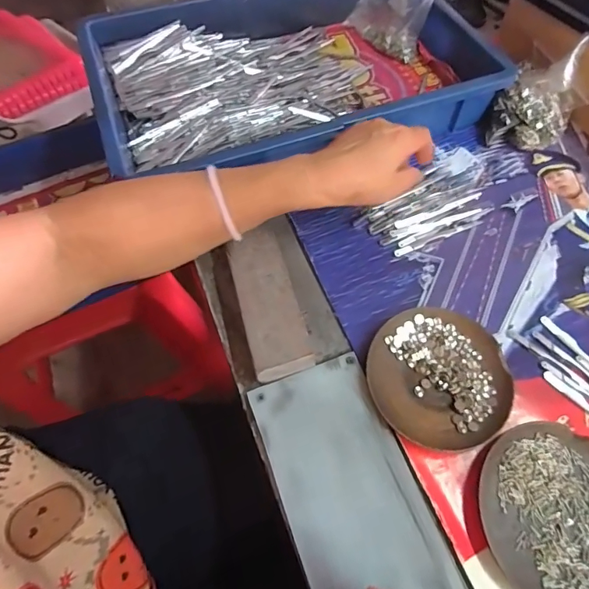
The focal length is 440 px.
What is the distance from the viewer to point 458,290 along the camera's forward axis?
0.404m

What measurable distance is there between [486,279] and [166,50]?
453 millimetres

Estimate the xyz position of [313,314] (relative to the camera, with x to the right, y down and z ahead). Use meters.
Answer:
(0.020, 0.016, 0.403)

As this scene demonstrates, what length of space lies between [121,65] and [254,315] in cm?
36.6

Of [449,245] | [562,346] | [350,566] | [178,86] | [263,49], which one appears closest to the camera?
[350,566]

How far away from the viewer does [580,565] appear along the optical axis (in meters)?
0.299

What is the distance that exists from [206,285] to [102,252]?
4.17 inches

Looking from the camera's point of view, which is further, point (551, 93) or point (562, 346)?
point (551, 93)

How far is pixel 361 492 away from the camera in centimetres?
32.4

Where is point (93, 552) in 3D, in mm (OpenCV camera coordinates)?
(-139, 179, 346)

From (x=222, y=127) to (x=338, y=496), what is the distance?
1.136 feet

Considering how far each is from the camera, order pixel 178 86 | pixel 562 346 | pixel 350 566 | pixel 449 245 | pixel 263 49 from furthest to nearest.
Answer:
pixel 263 49, pixel 178 86, pixel 449 245, pixel 562 346, pixel 350 566

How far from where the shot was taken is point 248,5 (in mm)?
546

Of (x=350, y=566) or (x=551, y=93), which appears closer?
(x=350, y=566)

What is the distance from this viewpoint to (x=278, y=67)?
54.0cm

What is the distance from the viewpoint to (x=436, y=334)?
372 millimetres

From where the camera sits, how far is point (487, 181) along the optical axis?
46.3 centimetres

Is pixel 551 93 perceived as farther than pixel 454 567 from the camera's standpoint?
Yes

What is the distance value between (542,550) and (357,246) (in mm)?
279

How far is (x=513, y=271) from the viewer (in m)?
0.411

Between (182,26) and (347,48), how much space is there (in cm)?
22.0

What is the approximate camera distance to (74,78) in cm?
95.5

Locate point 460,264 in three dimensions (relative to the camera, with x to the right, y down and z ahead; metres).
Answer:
(0.166, -0.032, 0.417)
